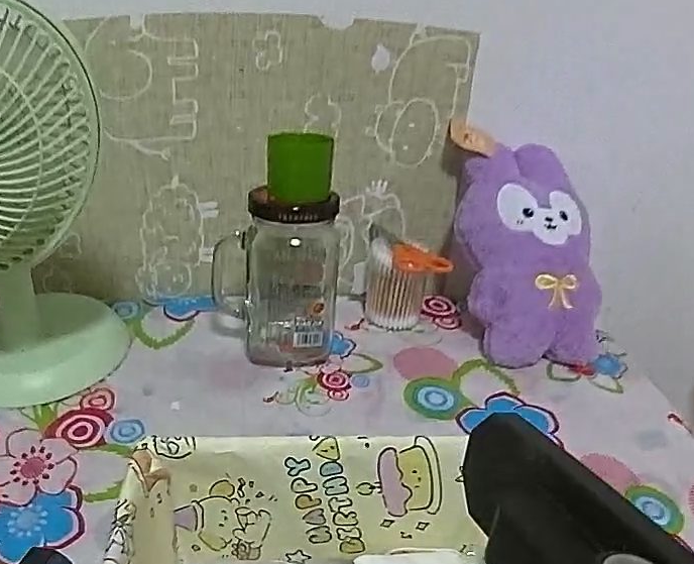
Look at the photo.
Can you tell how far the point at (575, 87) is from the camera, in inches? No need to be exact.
24 inches
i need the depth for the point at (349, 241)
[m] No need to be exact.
0.64 meters
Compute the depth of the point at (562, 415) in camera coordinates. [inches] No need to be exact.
19 inches
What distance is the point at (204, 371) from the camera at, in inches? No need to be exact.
20 inches
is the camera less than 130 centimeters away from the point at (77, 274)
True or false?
True
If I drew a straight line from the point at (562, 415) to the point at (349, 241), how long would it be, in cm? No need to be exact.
28 centimeters
